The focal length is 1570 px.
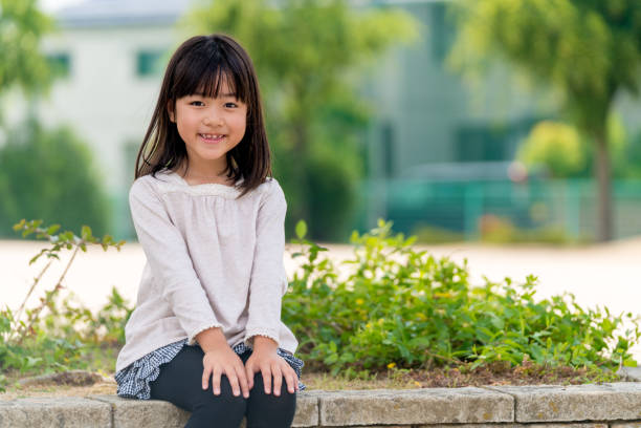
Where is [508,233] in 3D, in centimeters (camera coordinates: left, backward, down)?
(-355, -2973, 37)

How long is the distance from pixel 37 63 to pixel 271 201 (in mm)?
26584

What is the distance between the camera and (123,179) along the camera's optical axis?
153ft

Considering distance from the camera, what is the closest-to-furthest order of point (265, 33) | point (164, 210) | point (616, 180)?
1. point (164, 210)
2. point (265, 33)
3. point (616, 180)

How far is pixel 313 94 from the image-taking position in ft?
103

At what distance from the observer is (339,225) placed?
3224cm

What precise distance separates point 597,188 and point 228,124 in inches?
926

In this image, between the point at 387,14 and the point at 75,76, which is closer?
the point at 387,14

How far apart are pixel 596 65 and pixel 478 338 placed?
20.2 meters

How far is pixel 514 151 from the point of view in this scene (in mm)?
47777

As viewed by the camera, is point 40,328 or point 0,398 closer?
point 0,398

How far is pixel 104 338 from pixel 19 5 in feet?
84.5

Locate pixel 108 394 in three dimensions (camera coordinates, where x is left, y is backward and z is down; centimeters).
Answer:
(67, -495, 57)

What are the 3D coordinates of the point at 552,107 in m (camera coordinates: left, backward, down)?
(-4.31, -29.27, -1.98)

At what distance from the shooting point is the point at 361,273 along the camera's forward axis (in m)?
6.90

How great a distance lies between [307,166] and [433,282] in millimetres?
24668

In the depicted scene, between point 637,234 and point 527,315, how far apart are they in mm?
28174

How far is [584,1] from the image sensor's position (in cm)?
2635

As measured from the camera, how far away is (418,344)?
19.1 ft

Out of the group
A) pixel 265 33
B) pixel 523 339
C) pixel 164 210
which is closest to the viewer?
pixel 164 210

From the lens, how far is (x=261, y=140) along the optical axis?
204 inches

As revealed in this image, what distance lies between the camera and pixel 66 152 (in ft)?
99.8

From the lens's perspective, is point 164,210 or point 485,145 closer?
point 164,210
